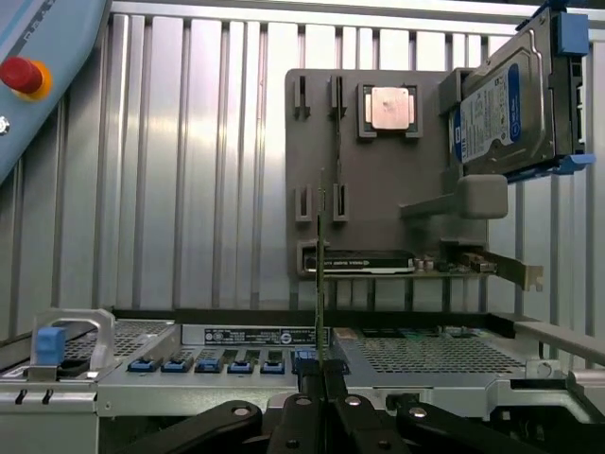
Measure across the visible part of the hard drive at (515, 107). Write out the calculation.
Real size: about 10.3 cm
Opposite edges: (514, 36), (517, 171)
Apparent size = sqrt((517 - 514)^2 + (171 - 36)^2) = 135 px
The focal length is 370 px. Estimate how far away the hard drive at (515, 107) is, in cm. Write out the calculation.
Distance = focal length * real size / apparent size = 370 * 10.3 / 135 = 28.2 cm
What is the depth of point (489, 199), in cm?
24.5
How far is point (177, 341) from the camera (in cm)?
33.8
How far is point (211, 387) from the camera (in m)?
0.21
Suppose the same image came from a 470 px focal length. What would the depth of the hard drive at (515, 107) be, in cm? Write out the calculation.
Distance = focal length * real size / apparent size = 470 * 10.3 / 135 = 35.9 cm
